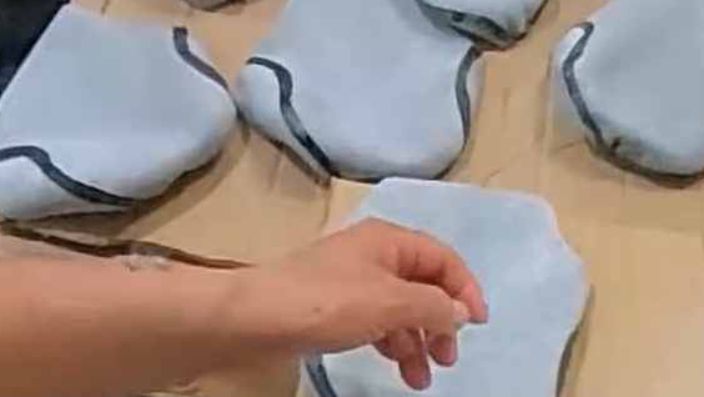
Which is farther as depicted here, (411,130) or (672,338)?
(411,130)

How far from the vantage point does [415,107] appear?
0.848 meters

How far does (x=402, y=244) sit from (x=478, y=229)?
22.7cm

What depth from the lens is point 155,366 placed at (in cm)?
43.5

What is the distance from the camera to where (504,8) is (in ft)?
2.936

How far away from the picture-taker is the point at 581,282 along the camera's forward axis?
0.678 m

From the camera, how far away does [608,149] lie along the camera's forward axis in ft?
2.789

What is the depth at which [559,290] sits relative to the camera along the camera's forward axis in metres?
0.669

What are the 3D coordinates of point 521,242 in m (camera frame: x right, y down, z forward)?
(0.122, 0.032, 0.698)

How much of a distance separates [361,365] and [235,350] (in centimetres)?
14.7

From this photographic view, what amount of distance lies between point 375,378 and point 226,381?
246mm

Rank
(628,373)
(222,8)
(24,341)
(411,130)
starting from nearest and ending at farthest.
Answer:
(24,341) < (628,373) < (411,130) < (222,8)

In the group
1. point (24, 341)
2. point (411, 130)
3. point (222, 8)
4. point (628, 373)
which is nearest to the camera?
point (24, 341)

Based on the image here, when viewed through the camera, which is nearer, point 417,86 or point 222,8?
point 417,86

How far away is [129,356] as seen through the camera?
1.412 feet

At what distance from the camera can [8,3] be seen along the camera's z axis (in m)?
1.621

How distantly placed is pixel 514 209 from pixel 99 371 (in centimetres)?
37.5

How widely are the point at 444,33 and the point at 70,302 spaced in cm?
55.4

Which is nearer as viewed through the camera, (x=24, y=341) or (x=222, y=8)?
(x=24, y=341)

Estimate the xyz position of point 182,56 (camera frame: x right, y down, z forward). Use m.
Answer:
(-0.152, -0.128, 0.892)

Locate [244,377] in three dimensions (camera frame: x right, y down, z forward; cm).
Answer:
(-8.5, 14.1, 78.1)

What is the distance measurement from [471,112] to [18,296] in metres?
0.554

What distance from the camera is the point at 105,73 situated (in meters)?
0.924
